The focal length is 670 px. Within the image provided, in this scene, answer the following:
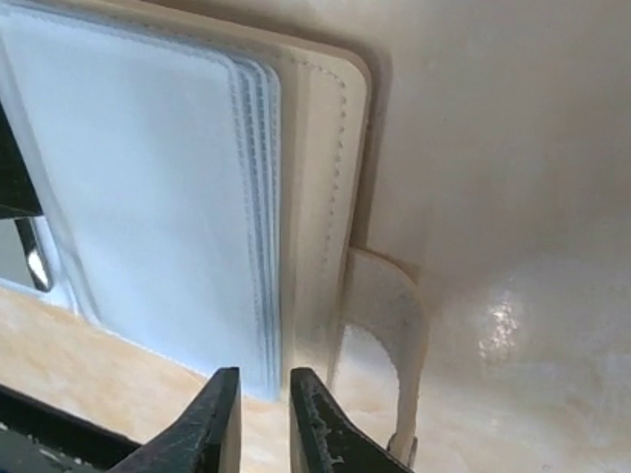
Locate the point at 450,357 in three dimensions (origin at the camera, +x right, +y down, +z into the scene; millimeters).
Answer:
(28, 25, 139)

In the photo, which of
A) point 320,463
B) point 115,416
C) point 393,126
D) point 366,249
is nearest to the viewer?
point 320,463

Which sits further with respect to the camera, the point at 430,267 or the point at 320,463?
the point at 430,267

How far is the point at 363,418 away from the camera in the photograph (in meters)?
0.167

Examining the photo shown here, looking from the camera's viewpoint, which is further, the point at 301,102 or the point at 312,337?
the point at 312,337

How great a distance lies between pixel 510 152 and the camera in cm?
10.6

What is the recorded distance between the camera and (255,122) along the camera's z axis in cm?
11.7

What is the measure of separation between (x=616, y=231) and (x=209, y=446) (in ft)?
0.231

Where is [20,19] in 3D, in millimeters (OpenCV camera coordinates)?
(-55, -41, 125)

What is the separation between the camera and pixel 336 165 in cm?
11.9

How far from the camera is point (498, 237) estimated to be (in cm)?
11.6

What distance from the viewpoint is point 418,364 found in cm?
14.1

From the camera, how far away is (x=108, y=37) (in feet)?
0.388

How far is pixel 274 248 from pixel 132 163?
34 mm

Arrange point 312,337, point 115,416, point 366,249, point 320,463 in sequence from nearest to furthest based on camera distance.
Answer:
1. point 320,463
2. point 366,249
3. point 312,337
4. point 115,416

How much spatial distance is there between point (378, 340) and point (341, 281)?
0.060 feet

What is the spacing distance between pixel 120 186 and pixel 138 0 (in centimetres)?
4.1

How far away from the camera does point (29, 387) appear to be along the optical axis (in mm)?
258

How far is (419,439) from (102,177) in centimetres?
9.7

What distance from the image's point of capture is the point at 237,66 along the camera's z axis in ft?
0.362

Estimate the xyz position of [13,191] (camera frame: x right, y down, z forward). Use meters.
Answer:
(-0.074, -0.011, 0.161)

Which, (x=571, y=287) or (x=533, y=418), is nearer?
(x=571, y=287)

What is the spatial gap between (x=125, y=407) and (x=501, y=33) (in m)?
0.187
